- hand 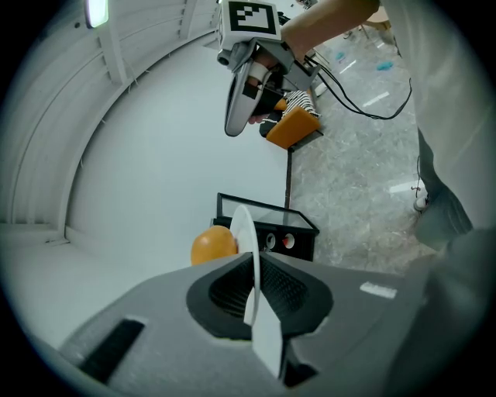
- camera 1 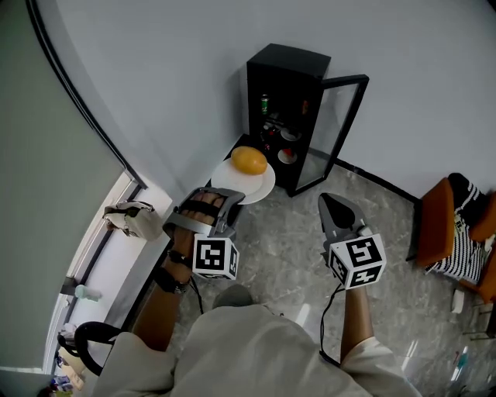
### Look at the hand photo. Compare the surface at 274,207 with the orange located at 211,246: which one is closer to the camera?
The orange located at 211,246.

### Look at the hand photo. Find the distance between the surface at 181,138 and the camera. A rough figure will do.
About 1.1 metres.

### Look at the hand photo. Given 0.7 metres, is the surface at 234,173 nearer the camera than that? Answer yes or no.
No.

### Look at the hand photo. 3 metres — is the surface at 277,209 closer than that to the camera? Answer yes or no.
Yes.

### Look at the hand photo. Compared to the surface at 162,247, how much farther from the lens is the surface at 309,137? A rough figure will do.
About 0.5 metres.

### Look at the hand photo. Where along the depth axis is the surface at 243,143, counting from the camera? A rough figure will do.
About 1.4 metres.

